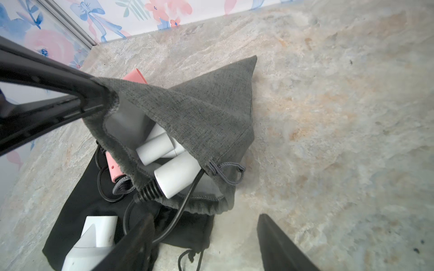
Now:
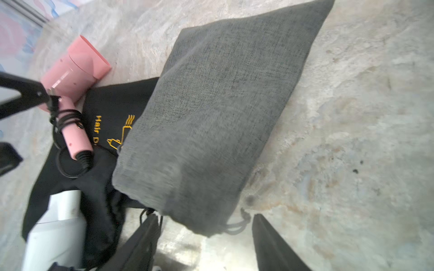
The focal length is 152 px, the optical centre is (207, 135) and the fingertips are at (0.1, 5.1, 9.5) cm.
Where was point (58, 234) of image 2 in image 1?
[94, 262]
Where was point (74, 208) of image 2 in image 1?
[111, 235]
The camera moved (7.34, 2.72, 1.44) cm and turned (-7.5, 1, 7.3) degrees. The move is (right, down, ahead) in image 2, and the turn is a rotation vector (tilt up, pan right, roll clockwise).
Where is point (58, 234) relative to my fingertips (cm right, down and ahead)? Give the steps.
Same point in image 1: (94, 262)
Lens distortion: small
With the camera's turn undone = (94, 262) rotated by (7.5, -1, -7.3) degrees = (116, 244)
Disparity in x = 116 - 58 = 58 px
Pixels from centre = 116 - 207 = -91 px
Depth = (focal length * move right - pixels from centre * move ahead) / disparity = (152 * 7.34 - (-91) * 1.44) / 58 = (1115.68 - (-131.04)) / 58 = 1246.72 / 58 = 21.5 cm
Right of the camera ≈ -21.2 cm
Down from the camera ≈ 13.1 cm
Offset = (right, down, depth) - fingertips = (-21.2, 13.1, 21.5) - (0.1, 5.1, 9.5) = (-21.3, 8.0, 12.0) cm
Is that point where the fingertips would close? no
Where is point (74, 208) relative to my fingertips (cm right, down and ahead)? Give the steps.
Same point in image 1: (111, 235)
Lens distortion: small
With the camera's turn undone = (111, 235) rotated by (7.5, -1, -7.3) degrees = (126, 220)
Disparity in x = 126 - 74 = 52 px
Pixels from centre = 126 - 207 = -81 px
Depth = (focal length * move right - pixels from centre * move ahead) / disparity = (152 * 7.34 - (-81) * 1.44) / 52 = (1115.68 - (-116.64)) / 52 = 1232.32 / 52 = 23.7 cm
Right of the camera ≈ -20.7 cm
Down from the camera ≈ 10.7 cm
Offset = (right, down, depth) - fingertips = (-20.7, 10.7, 23.7) - (0.1, 5.1, 9.5) = (-20.8, 5.6, 14.2) cm
Is that point where the fingertips would close? no
